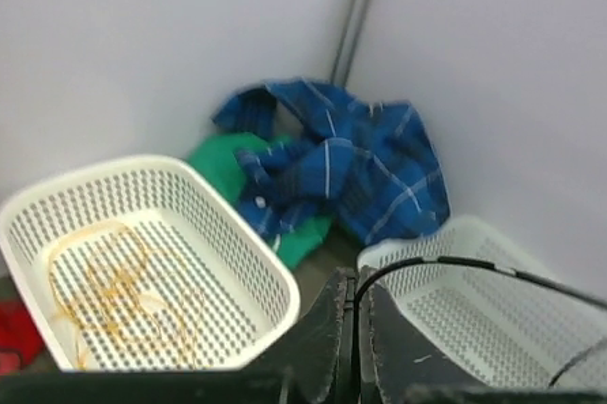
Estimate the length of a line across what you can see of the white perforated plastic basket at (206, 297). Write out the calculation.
True span ≈ 24.4 cm
Edges: (36, 326), (243, 222)
Span in pixels = √((243 - 36)² + (326 - 222)²) = 232 px
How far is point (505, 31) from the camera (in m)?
0.71
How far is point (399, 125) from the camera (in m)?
0.77
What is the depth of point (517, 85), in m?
0.72
